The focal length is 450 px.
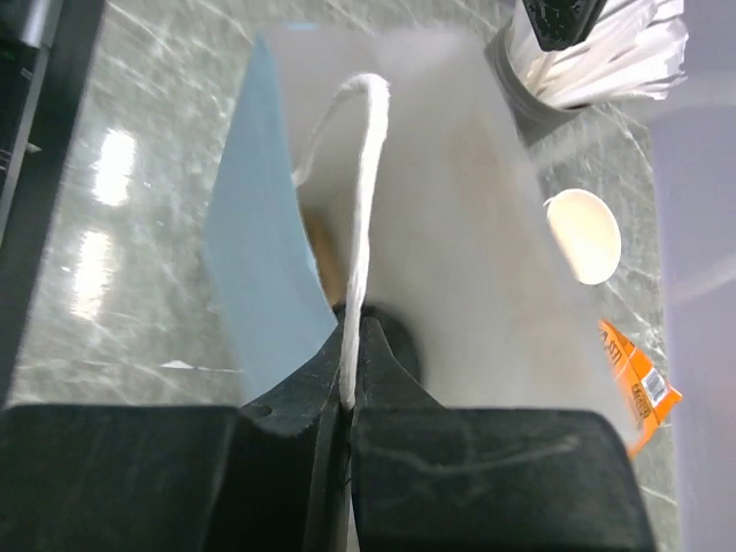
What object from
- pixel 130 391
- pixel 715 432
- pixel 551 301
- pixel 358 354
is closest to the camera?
pixel 358 354

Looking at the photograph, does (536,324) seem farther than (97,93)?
No

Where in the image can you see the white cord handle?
(366, 173)

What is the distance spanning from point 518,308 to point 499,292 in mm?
14

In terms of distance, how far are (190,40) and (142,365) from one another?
0.317m

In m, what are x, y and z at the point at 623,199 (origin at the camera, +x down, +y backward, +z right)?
(-0.102, -0.619, 0.341)

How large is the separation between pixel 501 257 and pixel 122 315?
0.318m

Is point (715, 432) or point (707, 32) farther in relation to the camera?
point (707, 32)

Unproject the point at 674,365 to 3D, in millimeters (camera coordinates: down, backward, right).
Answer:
(121, -590, 392)

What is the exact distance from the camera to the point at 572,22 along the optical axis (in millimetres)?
148

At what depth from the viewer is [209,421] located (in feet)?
0.109

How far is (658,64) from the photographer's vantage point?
1.152 ft

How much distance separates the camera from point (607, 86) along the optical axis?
0.377 m

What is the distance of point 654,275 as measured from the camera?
0.612m

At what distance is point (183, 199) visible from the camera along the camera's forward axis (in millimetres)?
416

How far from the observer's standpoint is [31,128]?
0.387 metres

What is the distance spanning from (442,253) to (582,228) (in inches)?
8.26

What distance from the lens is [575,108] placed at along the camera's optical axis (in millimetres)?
404
